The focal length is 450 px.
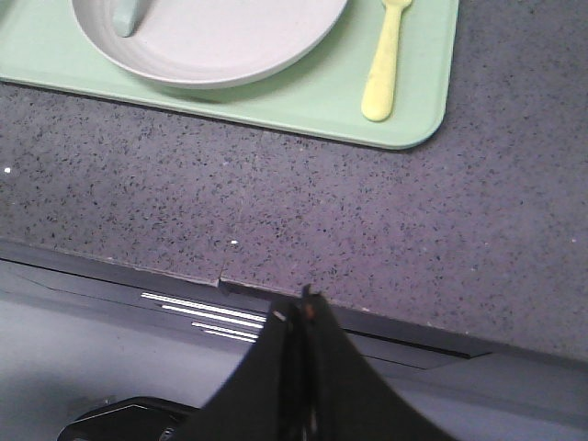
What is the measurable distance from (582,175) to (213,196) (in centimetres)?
25.2

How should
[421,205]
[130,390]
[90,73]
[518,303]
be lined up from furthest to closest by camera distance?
[130,390]
[90,73]
[421,205]
[518,303]

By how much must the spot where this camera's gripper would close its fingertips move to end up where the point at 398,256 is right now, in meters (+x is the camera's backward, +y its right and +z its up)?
(-0.178, 0.067, 0.001)

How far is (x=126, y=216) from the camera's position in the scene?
31.5 centimetres

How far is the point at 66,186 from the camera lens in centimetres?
32.6

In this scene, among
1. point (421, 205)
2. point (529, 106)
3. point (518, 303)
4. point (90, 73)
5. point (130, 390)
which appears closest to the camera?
point (518, 303)

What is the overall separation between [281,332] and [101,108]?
0.311 metres

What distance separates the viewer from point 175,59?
35.8 centimetres

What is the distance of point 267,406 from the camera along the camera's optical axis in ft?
0.226

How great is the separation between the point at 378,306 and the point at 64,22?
34.0 cm

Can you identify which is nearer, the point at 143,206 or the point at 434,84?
the point at 143,206

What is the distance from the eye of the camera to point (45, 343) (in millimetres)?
1099

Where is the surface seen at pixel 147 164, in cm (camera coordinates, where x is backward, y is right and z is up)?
(-33.0, -10.4, 3.3)

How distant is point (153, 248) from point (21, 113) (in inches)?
6.26

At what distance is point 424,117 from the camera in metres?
0.328

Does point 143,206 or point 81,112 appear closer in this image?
point 143,206

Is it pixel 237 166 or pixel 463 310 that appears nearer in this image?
pixel 463 310

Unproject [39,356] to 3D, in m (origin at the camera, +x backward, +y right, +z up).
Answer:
(-1.090, -0.599, -0.349)

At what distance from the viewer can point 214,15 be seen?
14.72 inches

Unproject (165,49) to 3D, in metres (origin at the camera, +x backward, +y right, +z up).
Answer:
(-0.363, -0.100, 0.128)

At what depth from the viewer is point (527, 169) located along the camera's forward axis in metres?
0.313

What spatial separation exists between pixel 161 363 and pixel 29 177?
2.764 ft

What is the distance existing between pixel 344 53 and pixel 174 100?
0.137 metres

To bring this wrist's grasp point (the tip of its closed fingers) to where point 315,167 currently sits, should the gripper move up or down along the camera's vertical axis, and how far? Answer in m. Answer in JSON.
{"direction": "up", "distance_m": 0.062}

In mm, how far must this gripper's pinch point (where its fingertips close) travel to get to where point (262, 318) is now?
379

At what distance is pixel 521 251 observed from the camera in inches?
11.49

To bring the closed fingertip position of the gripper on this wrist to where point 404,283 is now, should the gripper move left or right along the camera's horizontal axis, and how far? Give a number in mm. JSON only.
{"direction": "right", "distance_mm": 69}
